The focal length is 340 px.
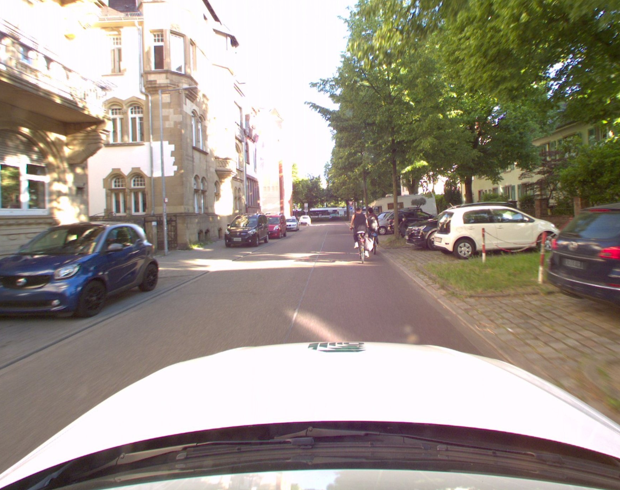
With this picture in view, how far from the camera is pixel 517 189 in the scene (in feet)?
95.8

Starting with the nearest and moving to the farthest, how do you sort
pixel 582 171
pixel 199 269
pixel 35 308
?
pixel 35 308
pixel 199 269
pixel 582 171

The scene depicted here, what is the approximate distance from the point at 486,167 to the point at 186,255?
59.4ft

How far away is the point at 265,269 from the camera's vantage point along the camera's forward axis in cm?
1008

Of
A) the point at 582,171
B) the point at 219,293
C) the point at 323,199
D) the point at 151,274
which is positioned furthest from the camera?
the point at 323,199

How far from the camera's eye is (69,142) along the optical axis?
9855 mm

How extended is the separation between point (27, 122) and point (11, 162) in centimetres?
107

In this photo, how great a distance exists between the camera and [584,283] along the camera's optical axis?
13.2ft

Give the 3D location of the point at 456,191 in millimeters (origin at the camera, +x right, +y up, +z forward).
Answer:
(16065, 5774, 36397)

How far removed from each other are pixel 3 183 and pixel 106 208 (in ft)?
32.2

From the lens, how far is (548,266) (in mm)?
4867

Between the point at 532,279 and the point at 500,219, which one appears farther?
the point at 500,219

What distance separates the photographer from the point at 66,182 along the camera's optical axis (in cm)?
994

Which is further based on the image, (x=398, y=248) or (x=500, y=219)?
(x=398, y=248)

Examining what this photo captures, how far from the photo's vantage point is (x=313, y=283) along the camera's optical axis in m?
7.59

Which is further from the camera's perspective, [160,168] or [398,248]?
[160,168]

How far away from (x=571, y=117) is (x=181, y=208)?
1703 cm

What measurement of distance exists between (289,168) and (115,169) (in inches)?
1675

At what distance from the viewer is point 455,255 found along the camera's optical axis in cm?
1038

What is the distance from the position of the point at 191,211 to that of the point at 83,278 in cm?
1311

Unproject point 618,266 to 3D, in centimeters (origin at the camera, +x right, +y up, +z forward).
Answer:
(344, -24, 366)

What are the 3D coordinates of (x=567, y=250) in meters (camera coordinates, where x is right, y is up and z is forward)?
(3.40, -0.07, 4.35)

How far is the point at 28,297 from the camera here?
5.72m
